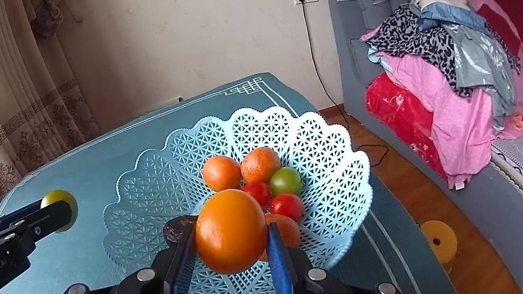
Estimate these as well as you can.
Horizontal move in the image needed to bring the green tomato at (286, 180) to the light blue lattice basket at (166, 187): left.
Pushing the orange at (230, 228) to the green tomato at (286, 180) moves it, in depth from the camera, farther
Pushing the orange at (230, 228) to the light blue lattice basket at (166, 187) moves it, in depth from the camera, farther
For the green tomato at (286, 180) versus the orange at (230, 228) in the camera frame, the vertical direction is up.
